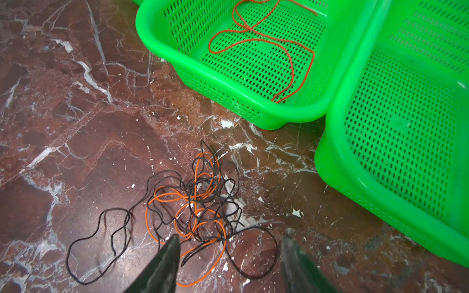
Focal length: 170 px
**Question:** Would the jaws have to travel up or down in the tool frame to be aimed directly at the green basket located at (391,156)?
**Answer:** down

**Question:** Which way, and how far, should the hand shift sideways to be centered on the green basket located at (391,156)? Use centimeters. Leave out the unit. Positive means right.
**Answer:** +24.5

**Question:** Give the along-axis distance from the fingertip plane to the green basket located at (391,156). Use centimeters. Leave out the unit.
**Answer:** 14.9

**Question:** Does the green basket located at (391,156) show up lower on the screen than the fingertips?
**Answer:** no

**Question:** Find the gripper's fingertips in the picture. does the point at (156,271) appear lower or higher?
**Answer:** lower

